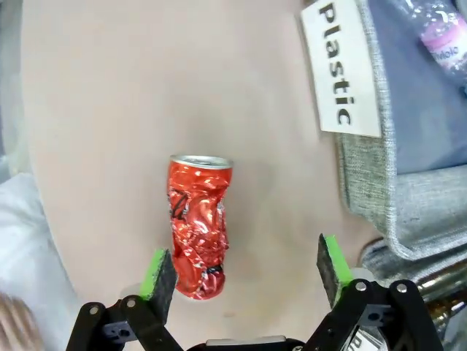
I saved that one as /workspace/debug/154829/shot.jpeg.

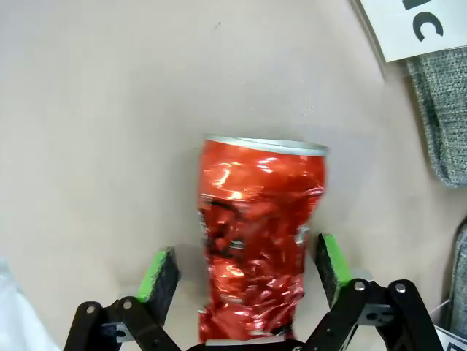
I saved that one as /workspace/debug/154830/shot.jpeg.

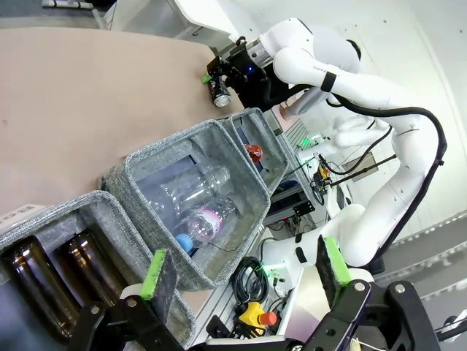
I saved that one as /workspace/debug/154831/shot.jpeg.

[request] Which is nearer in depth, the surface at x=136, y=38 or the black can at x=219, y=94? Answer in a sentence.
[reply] Between the surface at x=136, y=38 and the black can at x=219, y=94, the one that comes first in depth is the surface at x=136, y=38.
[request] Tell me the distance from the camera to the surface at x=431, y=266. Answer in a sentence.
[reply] The estimated depth of the surface at x=431, y=266 from the camera is 2.459 meters.
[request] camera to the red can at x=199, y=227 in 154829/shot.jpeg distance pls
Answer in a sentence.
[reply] The red can at x=199, y=227 in 154829/shot.jpeg has a depth from the camera of 0.196 meters.
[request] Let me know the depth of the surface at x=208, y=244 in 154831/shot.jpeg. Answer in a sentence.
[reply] The camera is separated from the surface at x=208, y=244 in 154831/shot.jpeg by 0.493 meters.
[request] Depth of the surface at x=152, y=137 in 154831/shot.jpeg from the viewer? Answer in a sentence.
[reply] The distance from the camera to the surface at x=152, y=137 in 154831/shot.jpeg is 0.506 meters.
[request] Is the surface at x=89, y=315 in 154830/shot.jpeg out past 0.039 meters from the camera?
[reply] yep
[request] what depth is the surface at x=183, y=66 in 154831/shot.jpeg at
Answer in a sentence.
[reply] The scene depth at the surface at x=183, y=66 in 154831/shot.jpeg is 0.724 meters.
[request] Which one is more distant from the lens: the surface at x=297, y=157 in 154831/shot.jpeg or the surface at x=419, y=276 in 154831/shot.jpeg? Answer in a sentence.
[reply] Measured from the camera, the farther of the surface at x=297, y=157 in 154831/shot.jpeg and the surface at x=419, y=276 in 154831/shot.jpeg is the surface at x=419, y=276 in 154831/shot.jpeg.
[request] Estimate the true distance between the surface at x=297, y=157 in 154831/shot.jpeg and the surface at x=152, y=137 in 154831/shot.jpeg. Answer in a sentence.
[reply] The surface at x=152, y=137 in 154831/shot.jpeg lies at a distance from the surface at x=297, y=157 in 154831/shot.jpeg of about 1.518 meters.
